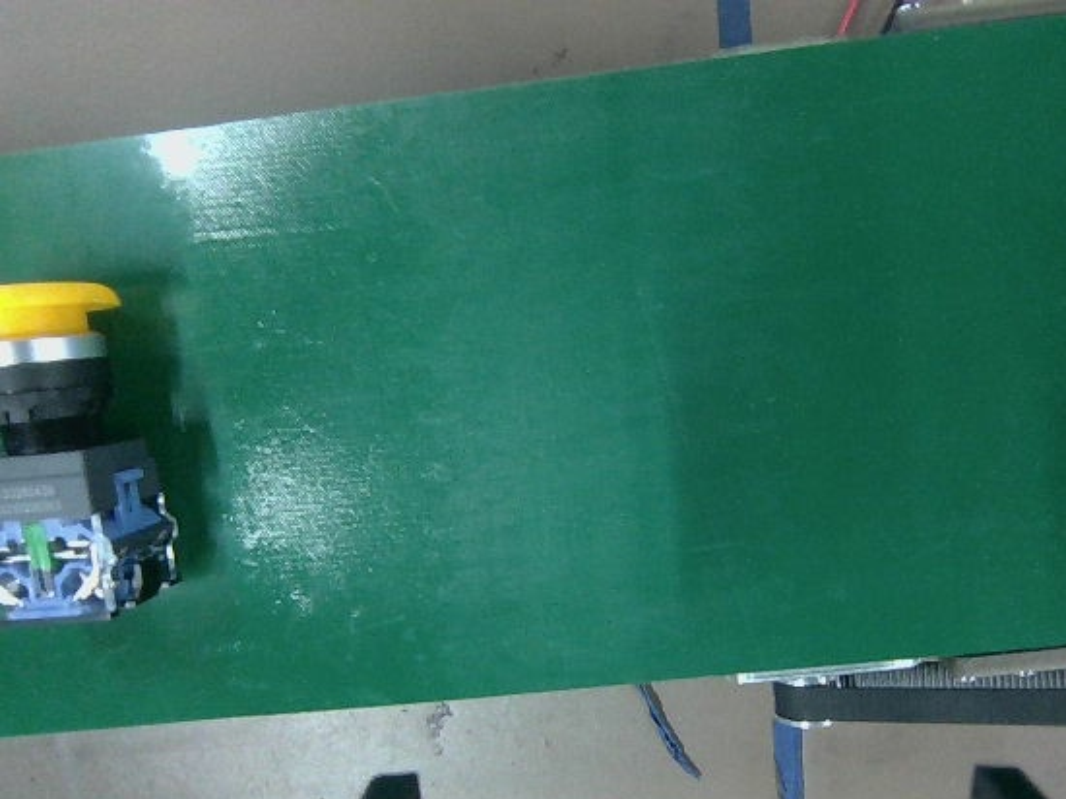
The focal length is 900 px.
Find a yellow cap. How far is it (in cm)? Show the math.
Location: (41, 309)
Edges: (58, 281), (60, 333)
Size in pixels = √((60 - 58)² + (333 - 281)²) = 52 px
True size ≈ 1.2 cm
Distance = focal length × true size / size in pixels = 900 × 1.2 / 52 = 20.8 cm
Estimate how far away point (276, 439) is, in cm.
23.0
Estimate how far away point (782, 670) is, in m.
0.227
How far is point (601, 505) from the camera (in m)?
0.227
